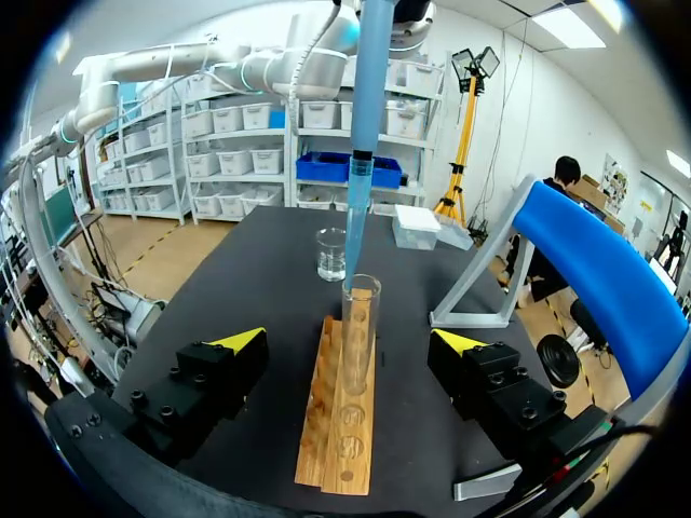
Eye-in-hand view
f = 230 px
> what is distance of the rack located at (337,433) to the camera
14.0cm.
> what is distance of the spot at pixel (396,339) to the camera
32.7cm.
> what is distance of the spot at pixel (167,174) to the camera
203.4cm.
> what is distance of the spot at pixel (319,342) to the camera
31.3cm.
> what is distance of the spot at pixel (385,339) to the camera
32.7cm.
